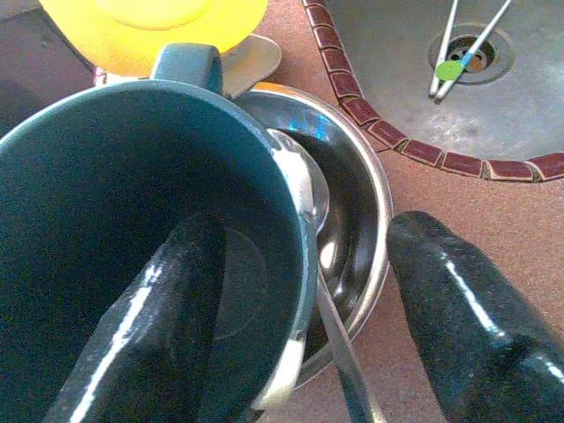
Query: Which one's nearer, the spot at pixel (447, 103) or the round shiny metal bowl @ (357, 189)?
Result: round shiny metal bowl @ (357, 189)
Query: Which one's nearer, the spot at pixel (84, 181) or the spot at pixel (484, 302)?
Result: spot at pixel (484, 302)
Query: Which one's nearer, the spot at pixel (77, 135) or the spot at pixel (367, 295)?
Result: spot at pixel (77, 135)
Query: Which one's nearer, the spot at pixel (298, 300) or the spot at pixel (386, 345)?
Result: spot at pixel (298, 300)
Query: Measure the round shiny metal bowl @ (357, 189) to the spot at pixel (484, 302), straight line. I need it in m. Leave out the unit.
Result: 0.096
